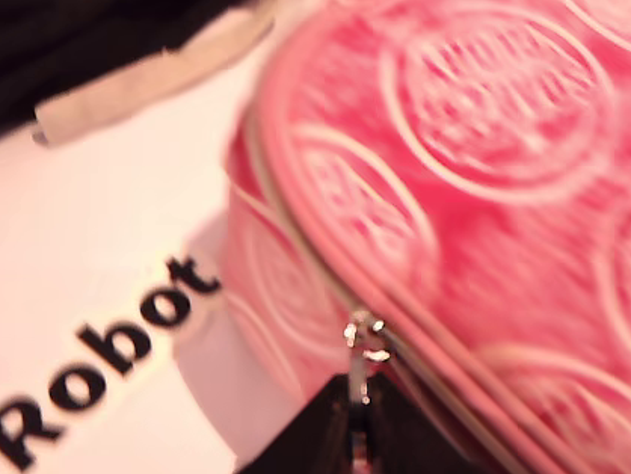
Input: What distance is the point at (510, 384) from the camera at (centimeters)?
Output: 12 cm.
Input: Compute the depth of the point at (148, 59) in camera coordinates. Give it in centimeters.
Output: Looks like 27 cm.
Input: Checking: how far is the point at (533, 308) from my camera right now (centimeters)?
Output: It's 13 cm away.
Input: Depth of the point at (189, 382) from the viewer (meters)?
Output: The camera is 0.21 m from the point at (189, 382).
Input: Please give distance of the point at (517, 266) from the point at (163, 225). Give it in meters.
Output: Close to 0.14 m.
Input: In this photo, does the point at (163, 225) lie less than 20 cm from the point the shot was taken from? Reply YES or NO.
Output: NO
